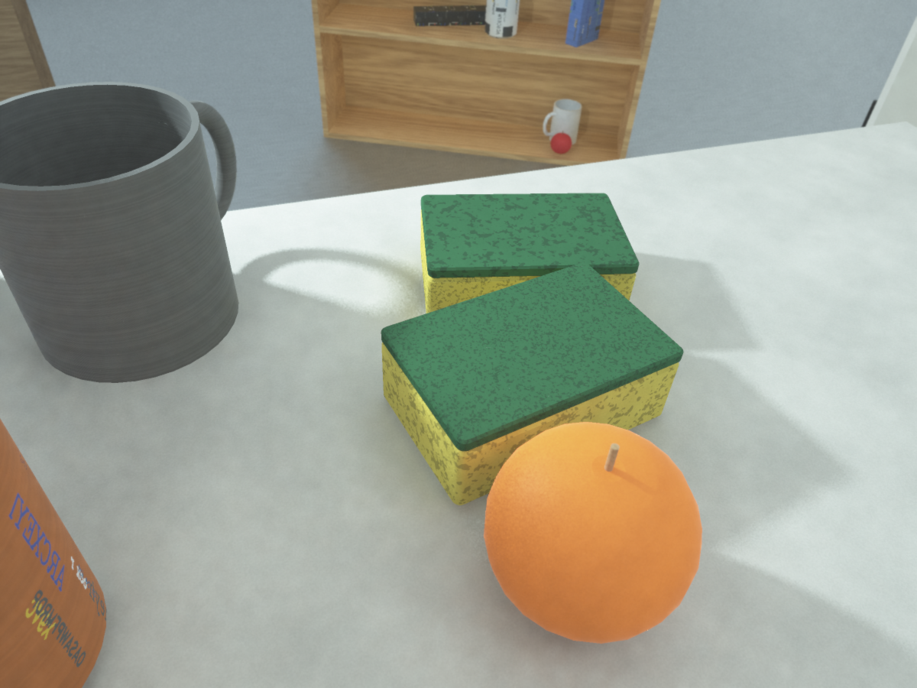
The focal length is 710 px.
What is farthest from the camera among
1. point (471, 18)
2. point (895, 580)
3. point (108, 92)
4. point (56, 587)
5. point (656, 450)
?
point (471, 18)

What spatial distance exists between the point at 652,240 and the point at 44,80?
1.319 m

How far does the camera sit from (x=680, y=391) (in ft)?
1.062

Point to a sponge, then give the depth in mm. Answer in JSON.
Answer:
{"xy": [517, 242], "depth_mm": 343}

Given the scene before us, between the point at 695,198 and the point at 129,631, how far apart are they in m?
0.385

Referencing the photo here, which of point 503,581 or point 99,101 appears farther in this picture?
point 99,101

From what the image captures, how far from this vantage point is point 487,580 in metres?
0.251

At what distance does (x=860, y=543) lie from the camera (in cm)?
26.9

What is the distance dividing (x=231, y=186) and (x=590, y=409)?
0.222 metres

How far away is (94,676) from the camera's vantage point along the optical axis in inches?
8.73

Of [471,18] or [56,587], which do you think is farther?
[471,18]

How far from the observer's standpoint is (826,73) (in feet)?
8.614

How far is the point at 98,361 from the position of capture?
0.303 metres

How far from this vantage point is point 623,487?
206mm

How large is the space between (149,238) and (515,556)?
0.184m

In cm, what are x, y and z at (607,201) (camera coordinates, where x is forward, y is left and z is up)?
(37.4, -7.9, 7.5)

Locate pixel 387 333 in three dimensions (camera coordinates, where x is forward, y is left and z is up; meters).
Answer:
(0.285, 0.028, 0.004)

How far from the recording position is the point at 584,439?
220 mm
